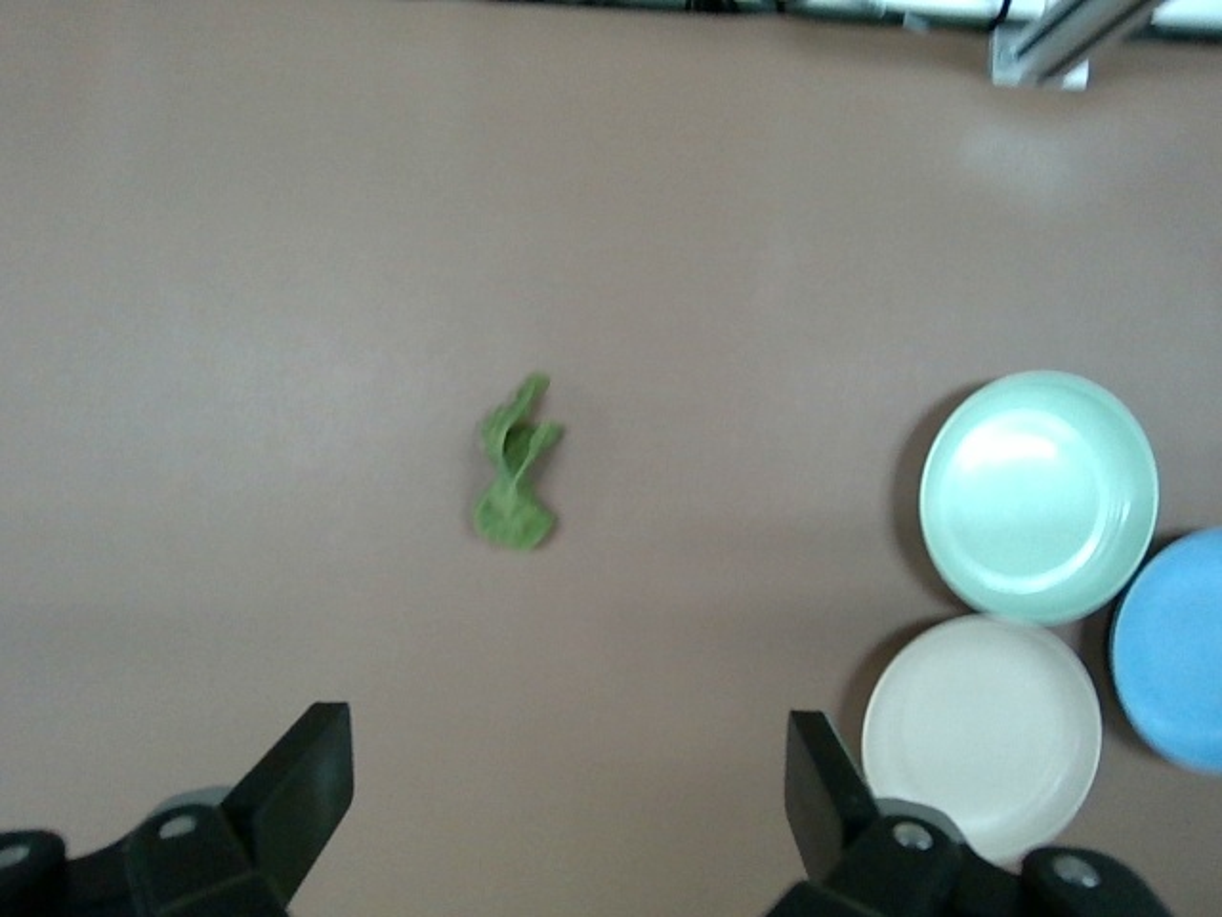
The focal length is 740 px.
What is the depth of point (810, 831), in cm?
13.1
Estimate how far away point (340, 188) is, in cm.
57.1
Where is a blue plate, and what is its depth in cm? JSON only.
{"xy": [1182, 652], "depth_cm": 60.6}
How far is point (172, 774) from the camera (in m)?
0.573
